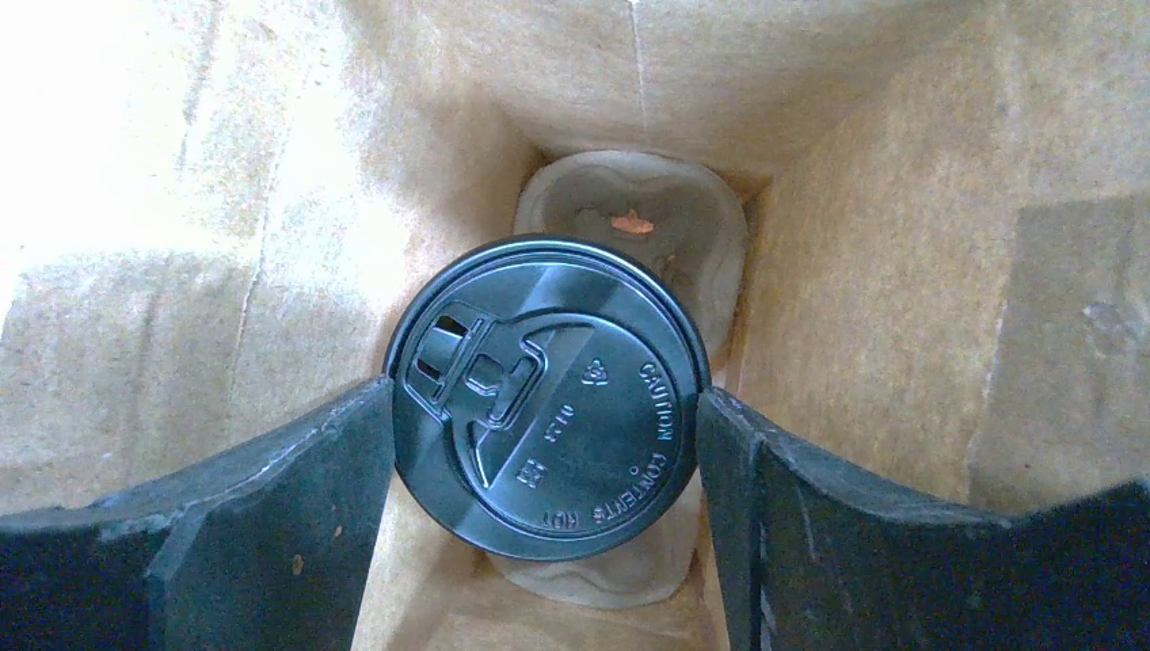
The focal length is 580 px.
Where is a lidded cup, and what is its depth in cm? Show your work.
Location: (570, 353)
Endpoints: (537, 239), (561, 560)
Size in the image = √((561 − 537)² + (560 − 239)²) = 322 px
Real size ≈ 7.7 cm
Depth = focal length × real size ÷ size in the image = 580 × 7.7 ÷ 322 = 13.9 cm
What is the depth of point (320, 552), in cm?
10.2
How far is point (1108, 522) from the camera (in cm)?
3.7
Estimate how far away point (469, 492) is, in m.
0.14
